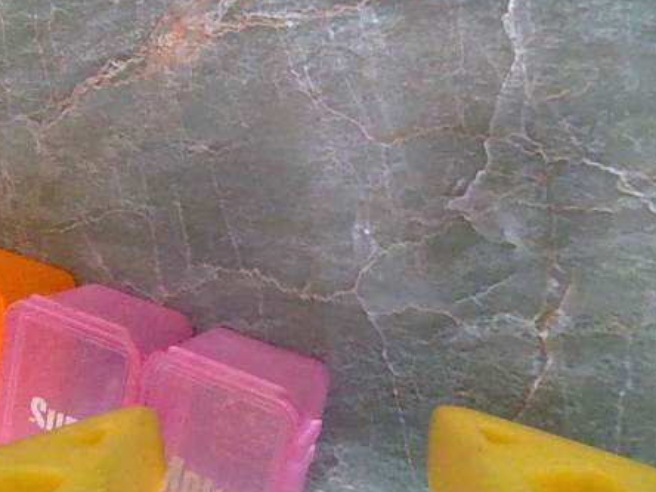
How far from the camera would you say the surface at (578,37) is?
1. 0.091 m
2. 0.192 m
1
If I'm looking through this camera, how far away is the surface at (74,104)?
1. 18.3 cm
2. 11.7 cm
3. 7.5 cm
2
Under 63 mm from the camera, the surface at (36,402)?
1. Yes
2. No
2
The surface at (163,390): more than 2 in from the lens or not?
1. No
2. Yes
2
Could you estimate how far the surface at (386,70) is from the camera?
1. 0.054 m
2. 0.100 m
2
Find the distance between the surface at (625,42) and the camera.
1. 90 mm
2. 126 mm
1
